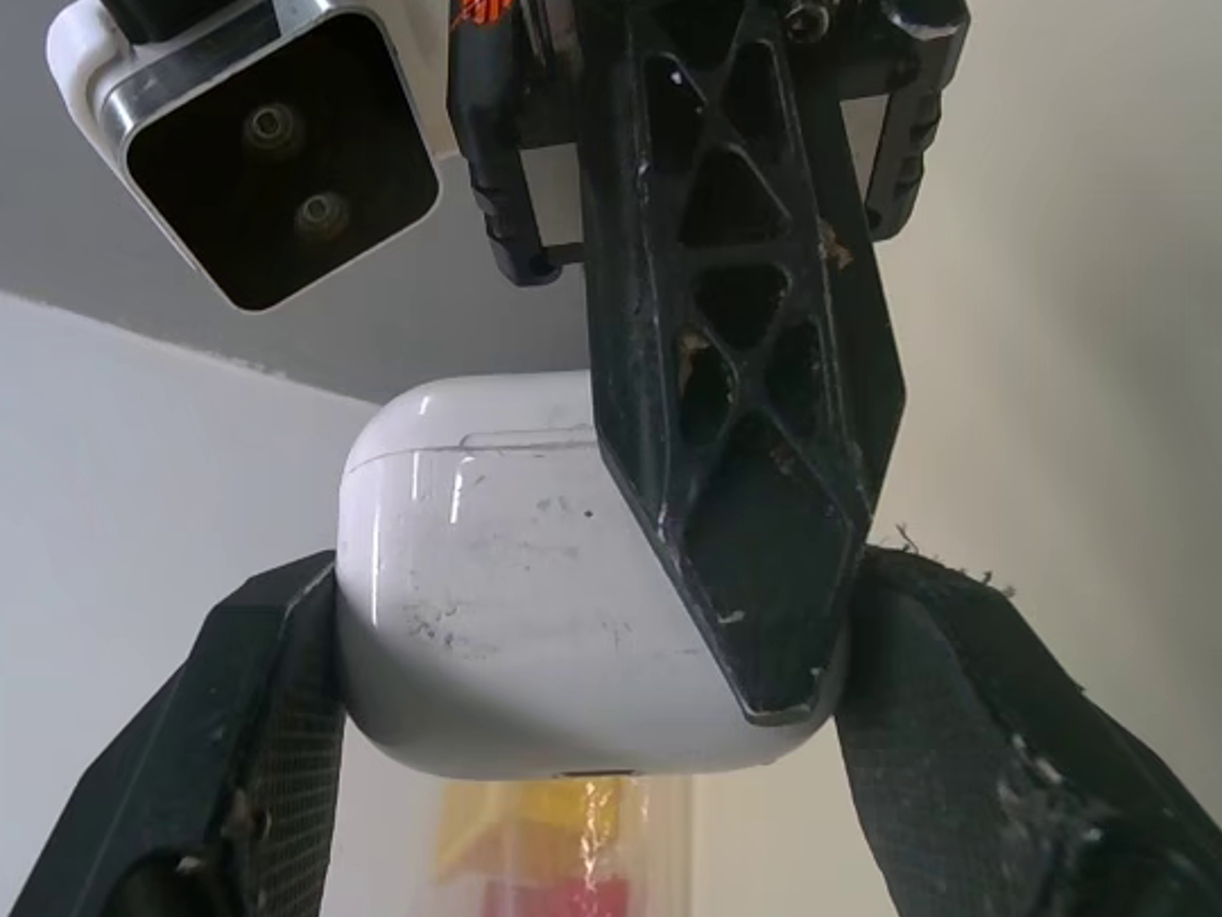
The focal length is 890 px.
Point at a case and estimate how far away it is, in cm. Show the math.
Position in the image: (514, 610)
Edge pixels: (579, 371), (595, 772)
Size in pixels = sqrt((595 - 579)**2 + (772 - 371)**2) = 401 px
True size ~ 4.3 cm
Distance = focal length * true size / size in pixels = 890 * 4.3 / 401 = 9.5 cm
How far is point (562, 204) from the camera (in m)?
0.125
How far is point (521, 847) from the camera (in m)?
0.479
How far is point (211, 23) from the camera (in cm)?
11.4
